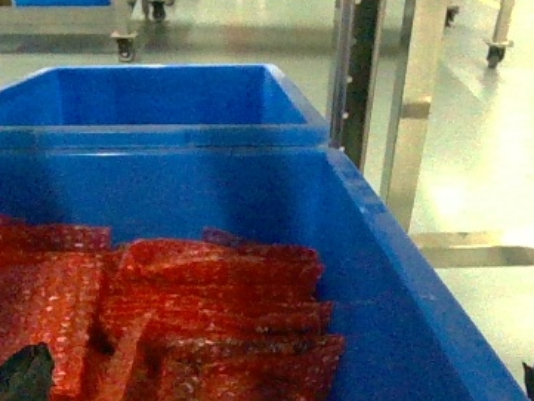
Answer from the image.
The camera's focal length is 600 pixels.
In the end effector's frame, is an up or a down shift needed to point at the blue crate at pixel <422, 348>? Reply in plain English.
For pointing at the blue crate at pixel <422, 348>, the required vertical shift in the gripper's frame is down.

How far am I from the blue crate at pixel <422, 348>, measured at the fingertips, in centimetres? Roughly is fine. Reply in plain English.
The straight-line distance between the gripper tips and the blue crate at pixel <422, 348> is 15 centimetres.

